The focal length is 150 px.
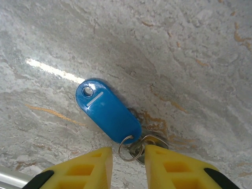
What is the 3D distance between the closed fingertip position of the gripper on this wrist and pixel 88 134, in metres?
0.031

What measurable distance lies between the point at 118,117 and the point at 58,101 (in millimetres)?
40

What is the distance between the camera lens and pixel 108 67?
0.286ft

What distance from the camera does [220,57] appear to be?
0.266 ft

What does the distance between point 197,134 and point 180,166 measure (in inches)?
1.41

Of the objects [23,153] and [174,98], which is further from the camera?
[23,153]

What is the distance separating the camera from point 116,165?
0.372 feet

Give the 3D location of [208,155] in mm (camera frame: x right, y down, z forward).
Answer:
(56, 42, 105)

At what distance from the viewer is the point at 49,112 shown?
101 mm

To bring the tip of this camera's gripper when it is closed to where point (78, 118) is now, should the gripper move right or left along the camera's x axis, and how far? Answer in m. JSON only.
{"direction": "left", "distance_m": 0.033}

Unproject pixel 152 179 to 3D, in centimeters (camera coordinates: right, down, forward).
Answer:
(1.2, 3.9, 7.0)

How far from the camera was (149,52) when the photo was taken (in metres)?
0.083

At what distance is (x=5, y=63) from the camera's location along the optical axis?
9.0 centimetres

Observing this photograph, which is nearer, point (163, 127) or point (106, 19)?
point (106, 19)

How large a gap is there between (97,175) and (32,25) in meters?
0.082

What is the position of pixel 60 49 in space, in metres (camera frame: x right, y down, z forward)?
(-0.037, -0.025, 0.085)

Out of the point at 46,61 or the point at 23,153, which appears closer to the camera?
the point at 46,61

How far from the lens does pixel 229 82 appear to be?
8.5 cm

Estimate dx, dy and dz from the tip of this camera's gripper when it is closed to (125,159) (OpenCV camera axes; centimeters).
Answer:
(-0.2, 0.9, 1.1)

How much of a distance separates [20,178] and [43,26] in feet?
0.394

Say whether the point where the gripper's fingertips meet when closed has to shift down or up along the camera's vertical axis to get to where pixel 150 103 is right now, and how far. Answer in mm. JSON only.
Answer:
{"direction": "up", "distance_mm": 30}

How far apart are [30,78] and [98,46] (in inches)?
1.85

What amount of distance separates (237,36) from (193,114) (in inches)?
1.86

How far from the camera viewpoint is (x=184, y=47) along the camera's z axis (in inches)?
3.17

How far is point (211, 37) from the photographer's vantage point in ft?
0.255
